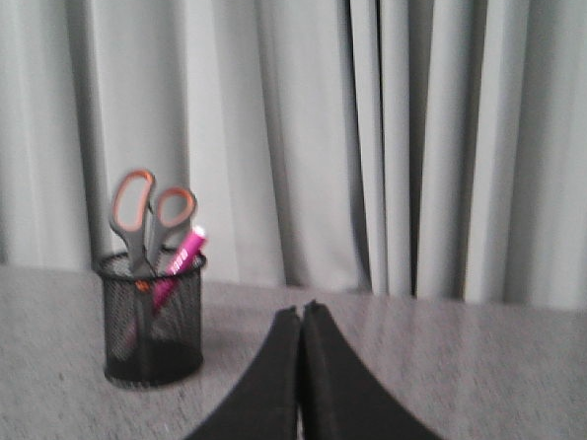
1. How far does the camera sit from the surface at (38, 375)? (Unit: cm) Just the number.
42
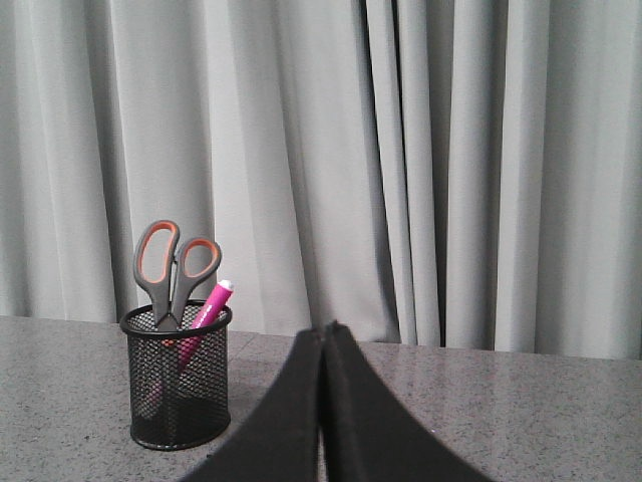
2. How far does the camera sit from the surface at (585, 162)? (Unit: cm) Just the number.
58
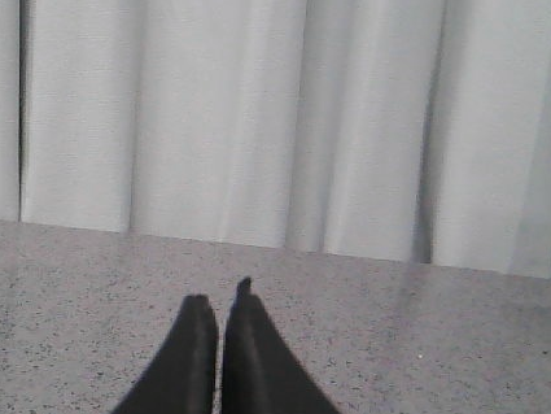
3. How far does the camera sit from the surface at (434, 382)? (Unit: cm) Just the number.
44
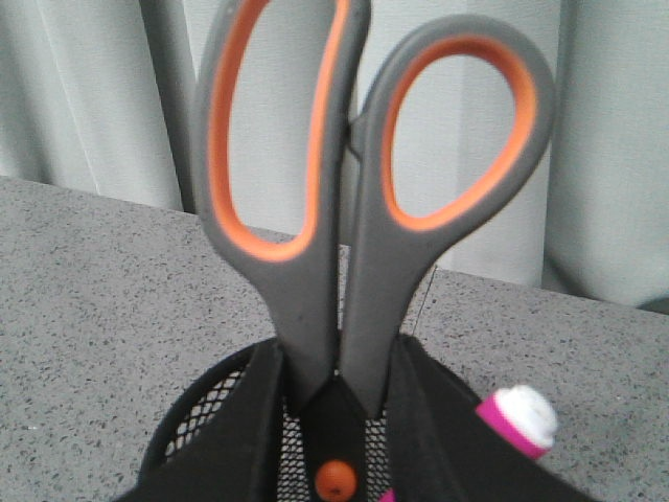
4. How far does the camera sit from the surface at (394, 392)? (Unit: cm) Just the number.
10
